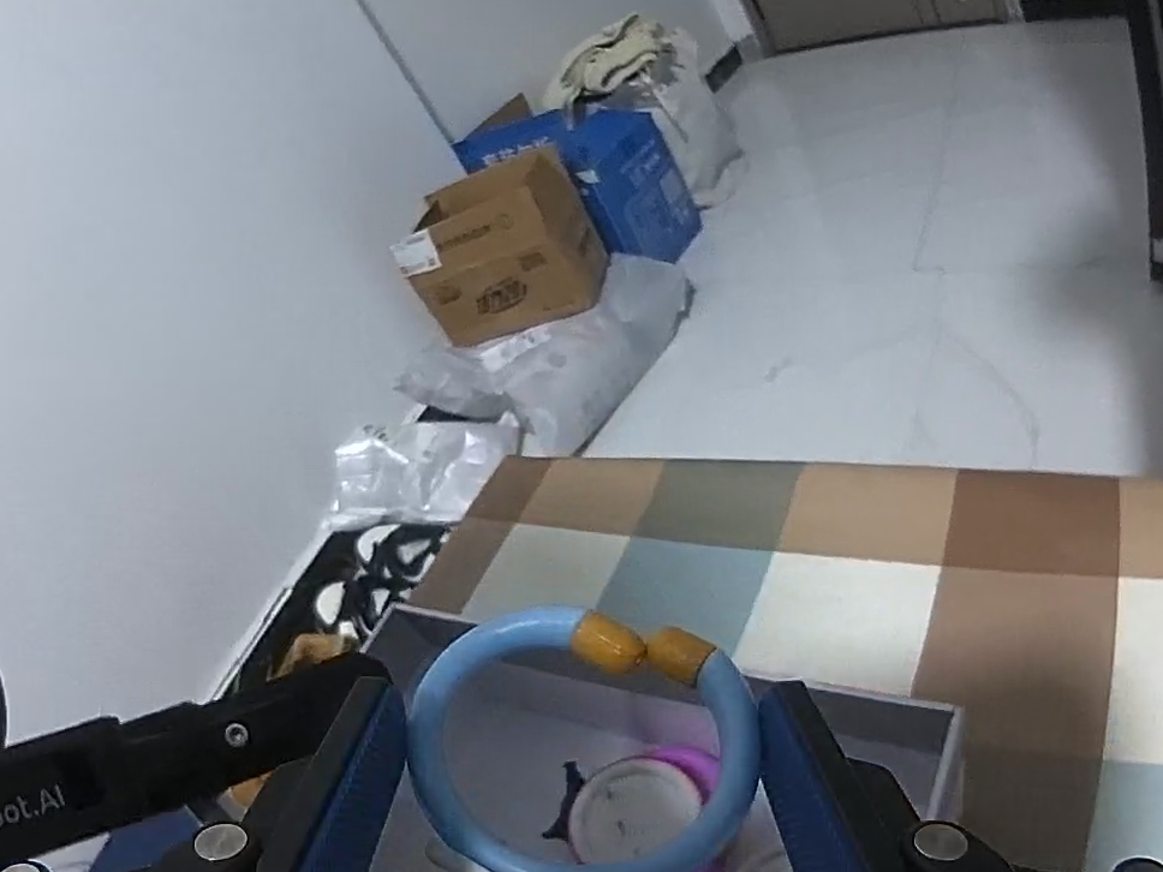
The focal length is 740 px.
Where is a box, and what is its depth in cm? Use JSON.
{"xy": [501, 255], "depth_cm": 104.3}
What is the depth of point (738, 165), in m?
1.502
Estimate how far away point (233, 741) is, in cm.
12.8
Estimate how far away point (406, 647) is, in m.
0.242
